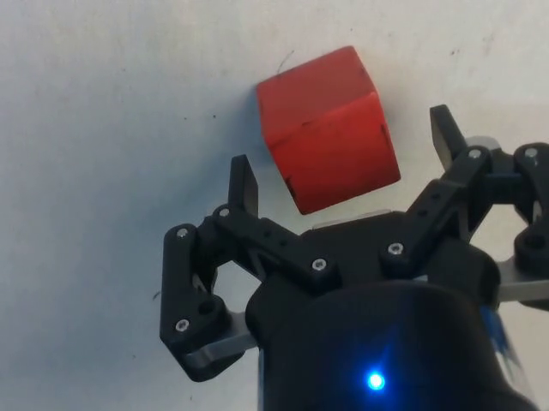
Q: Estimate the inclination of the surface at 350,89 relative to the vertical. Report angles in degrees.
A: 1°
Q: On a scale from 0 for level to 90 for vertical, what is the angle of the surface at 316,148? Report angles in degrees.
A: 2°
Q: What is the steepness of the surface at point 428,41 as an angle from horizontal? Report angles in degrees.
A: 0°
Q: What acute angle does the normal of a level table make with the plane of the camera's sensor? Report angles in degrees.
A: 51°
